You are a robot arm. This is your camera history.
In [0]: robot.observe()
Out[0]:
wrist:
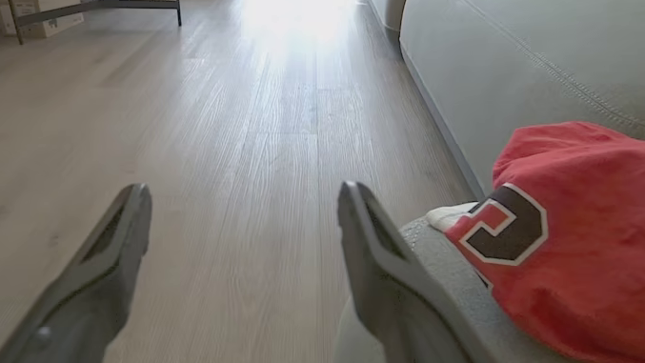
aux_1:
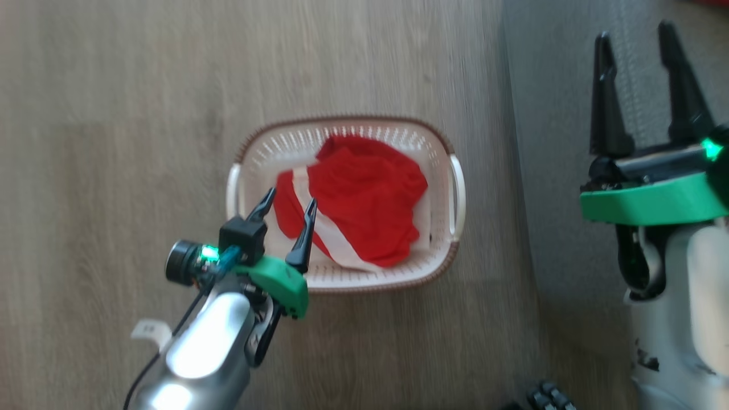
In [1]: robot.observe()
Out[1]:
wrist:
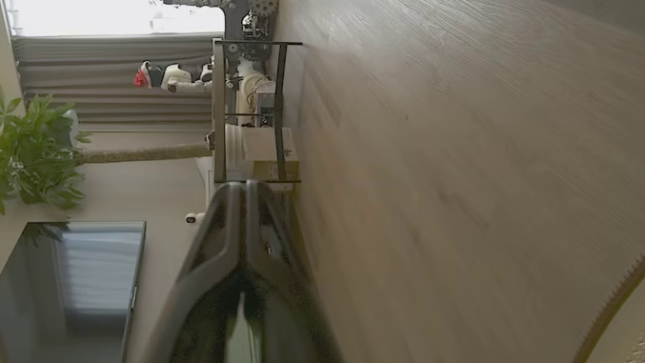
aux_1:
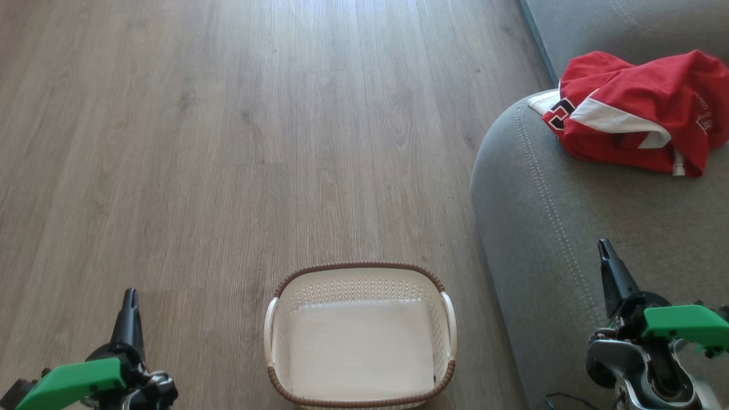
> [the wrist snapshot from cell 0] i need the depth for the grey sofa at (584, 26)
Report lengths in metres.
0.763
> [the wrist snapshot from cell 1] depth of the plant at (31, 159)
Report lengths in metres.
3.500
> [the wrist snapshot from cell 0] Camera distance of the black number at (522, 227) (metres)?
0.273
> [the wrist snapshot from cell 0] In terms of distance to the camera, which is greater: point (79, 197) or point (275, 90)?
point (275, 90)
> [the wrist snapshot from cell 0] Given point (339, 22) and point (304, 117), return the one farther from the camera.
point (339, 22)
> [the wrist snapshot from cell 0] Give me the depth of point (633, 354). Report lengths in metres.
0.236
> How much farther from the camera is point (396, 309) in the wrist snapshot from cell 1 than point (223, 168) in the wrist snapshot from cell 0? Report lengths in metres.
0.356
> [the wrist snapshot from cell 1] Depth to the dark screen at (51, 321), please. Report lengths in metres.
2.533
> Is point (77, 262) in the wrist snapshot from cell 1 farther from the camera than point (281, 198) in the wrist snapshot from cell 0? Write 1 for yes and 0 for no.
1
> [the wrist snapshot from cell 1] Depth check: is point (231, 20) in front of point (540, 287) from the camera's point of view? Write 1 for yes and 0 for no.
0
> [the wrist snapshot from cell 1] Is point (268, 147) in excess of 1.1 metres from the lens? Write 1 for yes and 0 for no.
1
